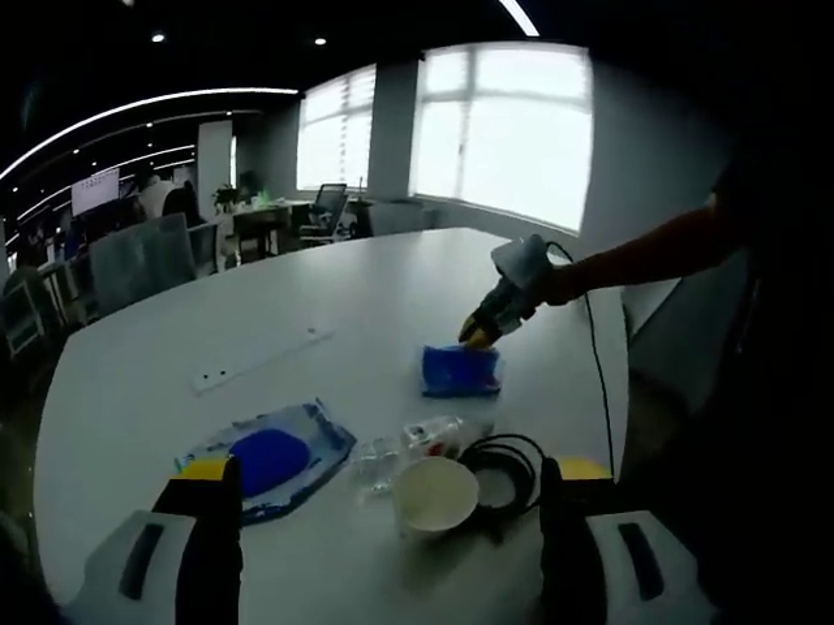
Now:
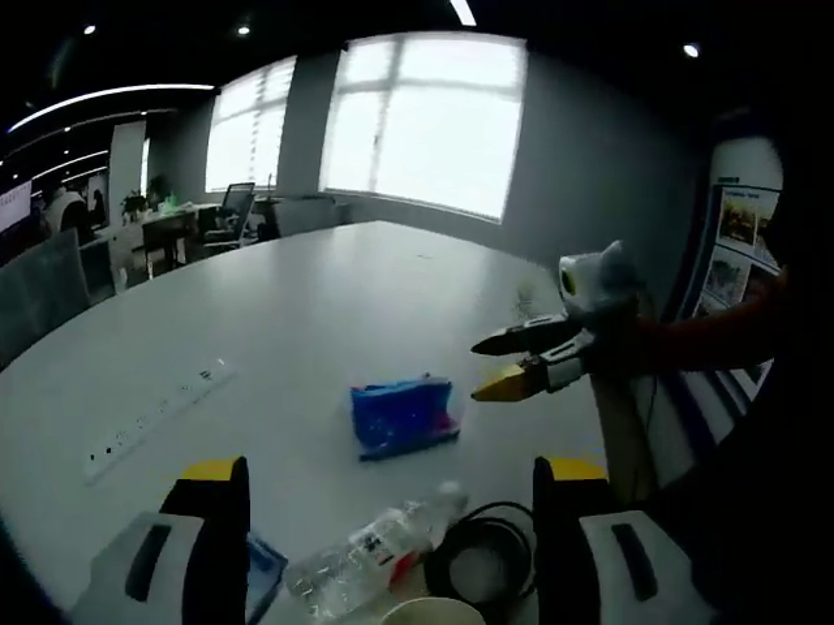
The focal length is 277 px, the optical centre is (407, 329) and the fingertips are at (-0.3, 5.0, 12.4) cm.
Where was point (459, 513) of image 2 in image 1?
[485, 436]
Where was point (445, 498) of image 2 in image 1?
[477, 421]
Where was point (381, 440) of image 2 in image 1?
[440, 381]
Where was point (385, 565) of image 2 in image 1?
[423, 446]
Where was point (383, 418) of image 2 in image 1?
[444, 366]
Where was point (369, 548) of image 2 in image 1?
[415, 434]
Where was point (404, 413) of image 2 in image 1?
[461, 367]
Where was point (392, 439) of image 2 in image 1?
[449, 383]
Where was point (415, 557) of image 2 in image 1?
[445, 448]
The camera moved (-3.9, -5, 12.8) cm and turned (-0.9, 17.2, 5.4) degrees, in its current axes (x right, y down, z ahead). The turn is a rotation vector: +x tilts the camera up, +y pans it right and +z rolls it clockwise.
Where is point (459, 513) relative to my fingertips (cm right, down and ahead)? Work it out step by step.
Same point in image 1: (485, 436)
Lens distortion: too large to triangulate
Estimated depth ≈ 23.2 cm
Right of the camera ≈ 5.2 cm
Down from the camera ≈ 18.6 cm
From the fingertips = (right, down, depth) - fingertips = (5.2, 18.6, 23.2) - (-0.3, 5.0, 12.4) = (5.5, 13.6, 10.8) cm
Between the fingers? no
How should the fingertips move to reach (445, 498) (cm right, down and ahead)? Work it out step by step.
Same point in image 1: (477, 421)
Lens distortion: too large to triangulate
Estimated depth ≈ 24.6 cm
Right of the camera ≈ 3.8 cm
Down from the camera ≈ 17.3 cm
From the fingertips = (right, down, depth) - fingertips = (3.8, 17.3, 24.6) - (-0.3, 5.0, 12.4) = (4.1, 12.3, 12.2) cm
Between the fingers? no
